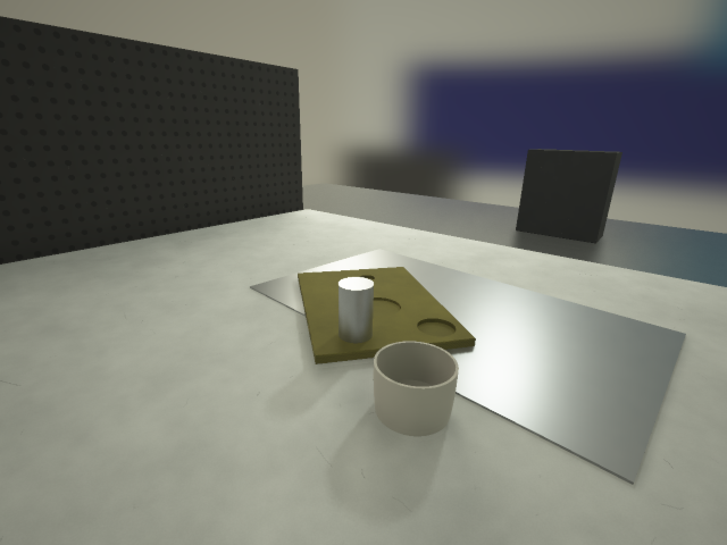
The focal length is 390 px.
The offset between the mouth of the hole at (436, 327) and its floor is 0.4 centimeters.
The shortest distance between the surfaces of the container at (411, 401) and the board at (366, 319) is 3.9 centimeters.
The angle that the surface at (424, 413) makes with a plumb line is 3°.
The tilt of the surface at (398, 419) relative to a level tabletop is 85°.
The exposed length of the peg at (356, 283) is 5.0 centimeters.
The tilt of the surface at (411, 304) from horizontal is 0°.
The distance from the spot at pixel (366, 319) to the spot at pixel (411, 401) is 10.6 centimeters.
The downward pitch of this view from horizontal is 20°.
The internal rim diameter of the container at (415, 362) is 5.2 centimeters.
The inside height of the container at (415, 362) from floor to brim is 3.1 centimeters.
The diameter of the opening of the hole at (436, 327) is 3.7 centimeters.
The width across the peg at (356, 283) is 3.0 centimeters.
